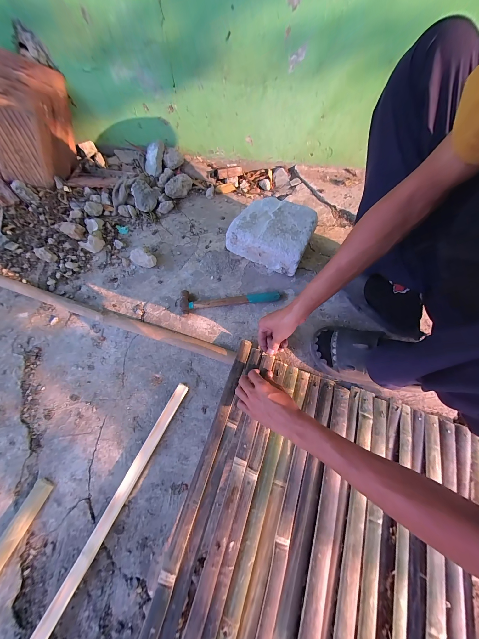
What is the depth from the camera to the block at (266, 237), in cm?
65.1
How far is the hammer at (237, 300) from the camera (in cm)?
61.8
